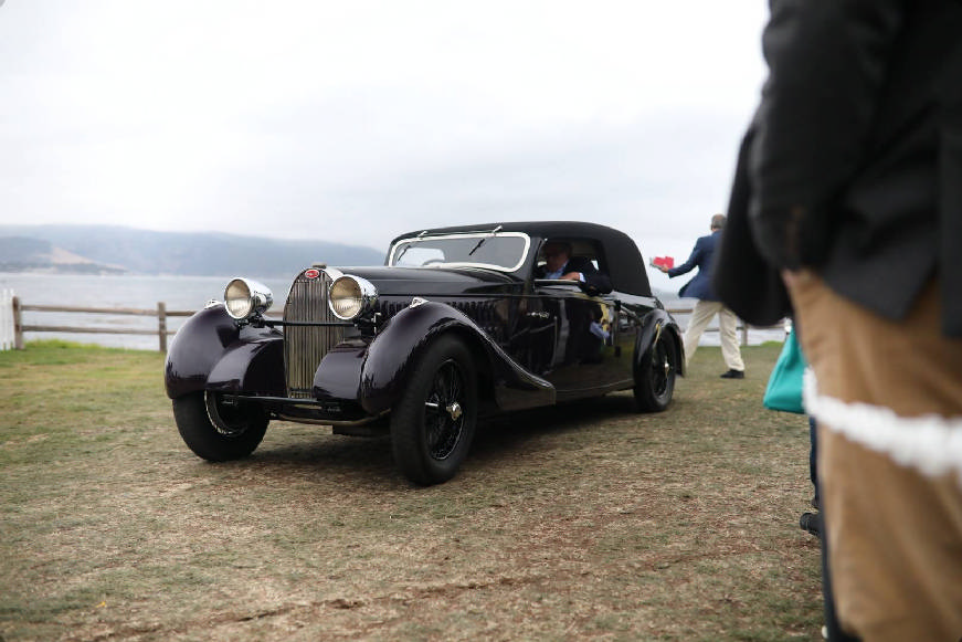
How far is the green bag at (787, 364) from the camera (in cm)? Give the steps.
Edges: (791, 326), (789, 413)
Actual span ≈ 23.5 cm
Apparent span = √((791 − 789)² + (413 − 326)²) = 87 px
Focal length ≈ 730 px
Depth = focal length × actual span ÷ apparent span = 730 × 23.5 ÷ 87 = 197.2 cm
